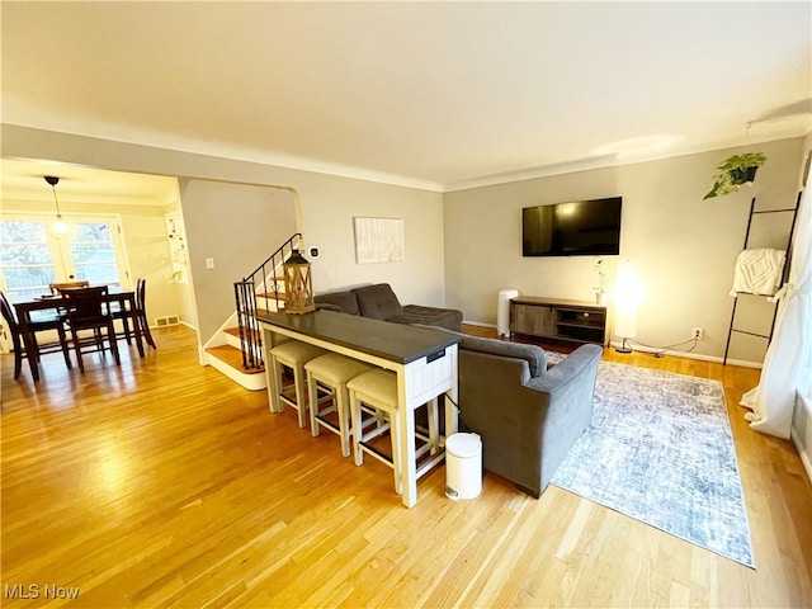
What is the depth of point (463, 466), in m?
1.899
